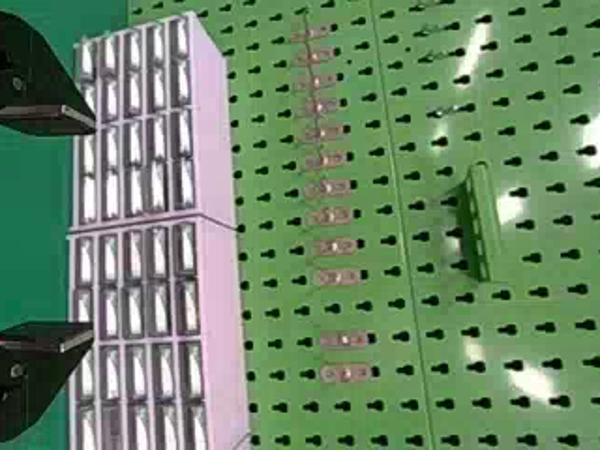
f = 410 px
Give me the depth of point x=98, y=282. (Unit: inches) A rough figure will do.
That's 22 inches.

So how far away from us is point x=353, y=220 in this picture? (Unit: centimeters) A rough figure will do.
Its depth is about 67 centimeters.

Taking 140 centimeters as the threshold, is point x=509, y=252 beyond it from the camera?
no

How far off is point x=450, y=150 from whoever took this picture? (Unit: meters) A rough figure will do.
0.66 meters from the camera.

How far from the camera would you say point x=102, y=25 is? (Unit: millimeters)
I'd estimate 750 millimeters.

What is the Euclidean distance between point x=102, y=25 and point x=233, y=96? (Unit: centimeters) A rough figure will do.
roughly 29 centimeters

